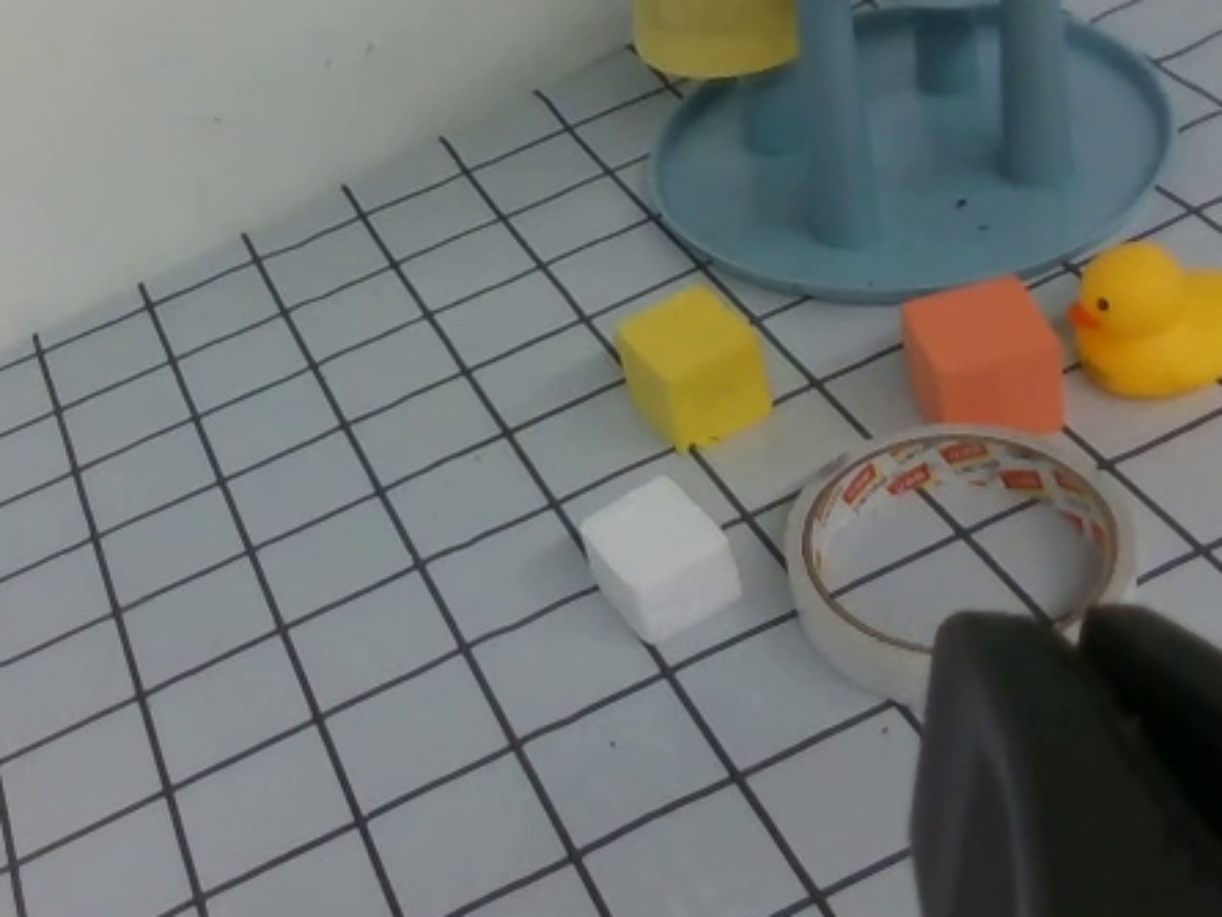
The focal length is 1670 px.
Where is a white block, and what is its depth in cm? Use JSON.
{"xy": [660, 553], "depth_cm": 47.5}
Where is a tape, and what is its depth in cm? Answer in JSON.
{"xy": [910, 462], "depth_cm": 50.0}
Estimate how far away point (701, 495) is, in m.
0.526
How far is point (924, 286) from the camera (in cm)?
56.8
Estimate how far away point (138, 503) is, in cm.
59.1
